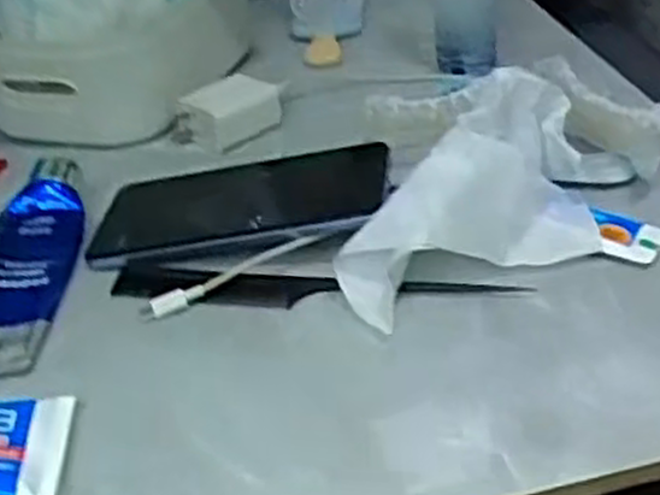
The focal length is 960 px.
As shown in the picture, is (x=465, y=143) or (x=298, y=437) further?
(x=465, y=143)

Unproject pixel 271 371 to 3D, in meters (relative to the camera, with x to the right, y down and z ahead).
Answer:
(-0.025, 0.054, 0.423)

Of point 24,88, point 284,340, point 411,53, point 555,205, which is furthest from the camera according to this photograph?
point 411,53

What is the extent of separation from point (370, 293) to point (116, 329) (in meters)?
0.122

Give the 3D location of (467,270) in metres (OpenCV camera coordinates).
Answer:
(0.066, 0.011, 0.459)

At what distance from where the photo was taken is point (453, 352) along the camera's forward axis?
42.6 cm

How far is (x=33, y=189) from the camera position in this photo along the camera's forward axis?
0.542 meters

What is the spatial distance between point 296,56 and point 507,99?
0.298m

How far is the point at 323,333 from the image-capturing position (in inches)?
17.49

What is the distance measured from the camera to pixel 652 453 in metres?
0.360

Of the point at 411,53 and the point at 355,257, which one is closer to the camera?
the point at 355,257

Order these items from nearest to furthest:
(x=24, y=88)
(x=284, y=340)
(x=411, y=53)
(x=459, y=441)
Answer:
1. (x=459, y=441)
2. (x=284, y=340)
3. (x=24, y=88)
4. (x=411, y=53)

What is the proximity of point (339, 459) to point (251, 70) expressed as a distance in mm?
411

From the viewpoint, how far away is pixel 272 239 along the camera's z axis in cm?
49.0

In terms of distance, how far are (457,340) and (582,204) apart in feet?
0.404

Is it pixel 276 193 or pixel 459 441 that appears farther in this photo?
pixel 276 193

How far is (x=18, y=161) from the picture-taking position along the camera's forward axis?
0.650 m

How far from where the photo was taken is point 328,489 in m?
0.368

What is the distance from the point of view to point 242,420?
15.76 inches

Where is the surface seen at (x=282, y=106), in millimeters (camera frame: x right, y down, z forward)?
(-31, -94, 643)

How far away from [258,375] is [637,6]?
0.759 m

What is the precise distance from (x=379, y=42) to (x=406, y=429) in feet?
1.268

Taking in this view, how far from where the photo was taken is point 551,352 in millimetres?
419
